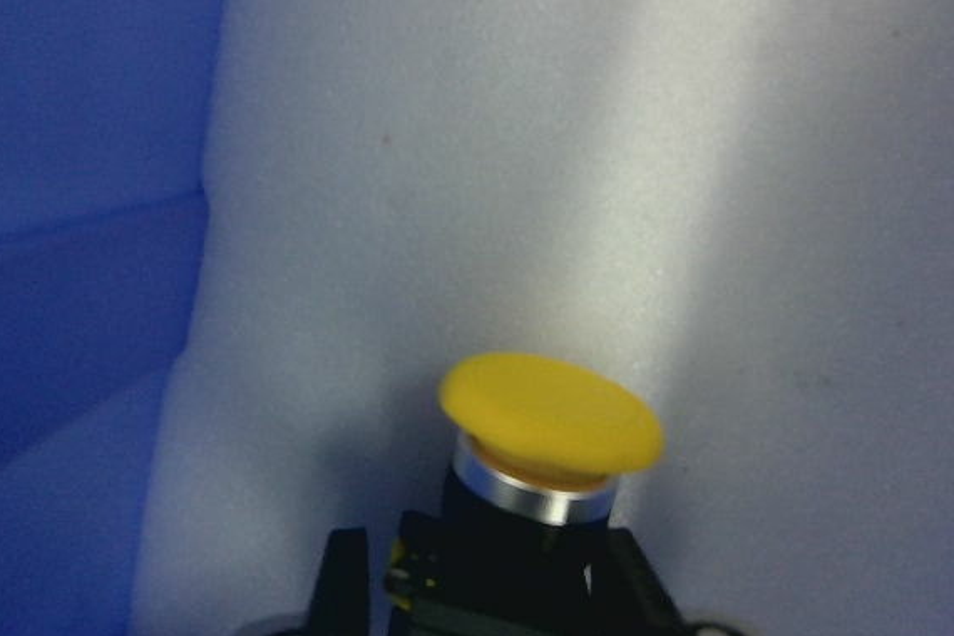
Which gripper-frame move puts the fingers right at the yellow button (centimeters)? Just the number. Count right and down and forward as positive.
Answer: [+0.9, -3.9, -2.3]
